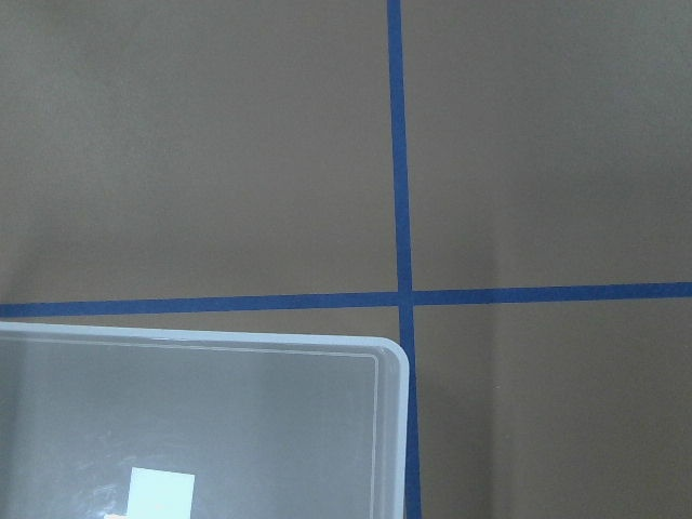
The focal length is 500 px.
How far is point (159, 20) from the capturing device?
38.0 centimetres

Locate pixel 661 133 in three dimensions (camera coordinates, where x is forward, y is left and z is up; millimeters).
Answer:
(345, -216, 89)

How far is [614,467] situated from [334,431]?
183mm

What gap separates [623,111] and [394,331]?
0.220 meters

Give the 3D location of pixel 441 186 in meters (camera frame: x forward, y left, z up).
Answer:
(0.352, -0.067, 0.053)

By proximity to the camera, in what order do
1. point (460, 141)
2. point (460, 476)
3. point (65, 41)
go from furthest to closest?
point (65, 41), point (460, 141), point (460, 476)

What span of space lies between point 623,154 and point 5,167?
1.467 ft

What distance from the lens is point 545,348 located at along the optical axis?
1.102 ft

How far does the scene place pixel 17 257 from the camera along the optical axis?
0.368 metres

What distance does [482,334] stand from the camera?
34.0 centimetres

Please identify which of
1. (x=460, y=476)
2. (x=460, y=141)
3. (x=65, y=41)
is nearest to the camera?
(x=460, y=476)

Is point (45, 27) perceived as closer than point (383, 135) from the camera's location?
No

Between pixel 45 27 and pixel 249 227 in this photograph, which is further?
pixel 45 27

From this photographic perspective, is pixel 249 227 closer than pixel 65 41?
Yes

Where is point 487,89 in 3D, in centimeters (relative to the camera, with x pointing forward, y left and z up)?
(35.6, -10.0, 12.3)

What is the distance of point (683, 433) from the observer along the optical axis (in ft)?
1.063

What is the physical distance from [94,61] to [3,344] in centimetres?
22.0

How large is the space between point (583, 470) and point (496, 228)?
6.61 inches

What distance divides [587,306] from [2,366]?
16.22 inches

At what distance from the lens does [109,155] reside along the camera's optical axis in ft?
1.219

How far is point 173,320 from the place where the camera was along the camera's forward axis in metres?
0.355

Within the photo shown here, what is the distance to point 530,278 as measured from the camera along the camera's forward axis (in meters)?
0.341

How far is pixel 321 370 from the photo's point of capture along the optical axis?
34.4cm
